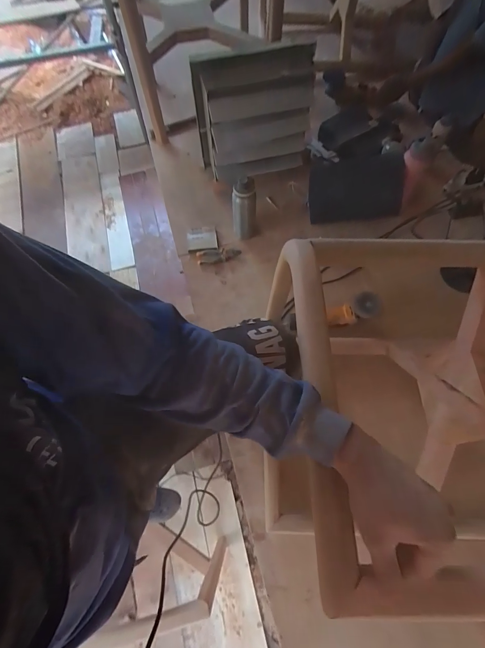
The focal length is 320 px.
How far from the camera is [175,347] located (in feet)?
1.14

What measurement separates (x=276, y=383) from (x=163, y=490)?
1.19 meters

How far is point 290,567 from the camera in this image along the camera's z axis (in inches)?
31.31

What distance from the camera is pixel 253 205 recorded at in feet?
3.41

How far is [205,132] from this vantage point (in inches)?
43.24

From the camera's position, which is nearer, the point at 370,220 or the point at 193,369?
the point at 193,369

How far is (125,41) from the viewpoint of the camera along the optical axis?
2.01m

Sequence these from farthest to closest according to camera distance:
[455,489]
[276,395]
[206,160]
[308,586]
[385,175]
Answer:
[206,160] → [385,175] → [455,489] → [308,586] → [276,395]

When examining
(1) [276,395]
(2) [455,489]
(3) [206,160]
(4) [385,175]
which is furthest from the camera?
(3) [206,160]

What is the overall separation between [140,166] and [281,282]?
2.25m

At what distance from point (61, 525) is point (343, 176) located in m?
1.28

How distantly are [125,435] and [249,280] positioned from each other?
2.439ft

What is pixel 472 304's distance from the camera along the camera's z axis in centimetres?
61.1

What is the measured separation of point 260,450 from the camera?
89.3cm

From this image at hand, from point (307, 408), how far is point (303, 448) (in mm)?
40

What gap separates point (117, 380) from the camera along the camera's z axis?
322 millimetres

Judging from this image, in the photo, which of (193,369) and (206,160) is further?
(206,160)

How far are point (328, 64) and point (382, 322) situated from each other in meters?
1.33

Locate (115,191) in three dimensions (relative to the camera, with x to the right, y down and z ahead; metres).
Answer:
(-0.958, -1.002, 2.411)

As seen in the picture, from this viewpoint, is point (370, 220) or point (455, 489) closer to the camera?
point (455, 489)

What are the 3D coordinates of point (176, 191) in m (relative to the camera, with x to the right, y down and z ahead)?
(-0.264, -0.529, 1.277)

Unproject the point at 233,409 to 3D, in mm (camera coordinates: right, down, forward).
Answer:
(-9, 92, 342)

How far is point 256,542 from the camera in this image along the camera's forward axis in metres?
0.82
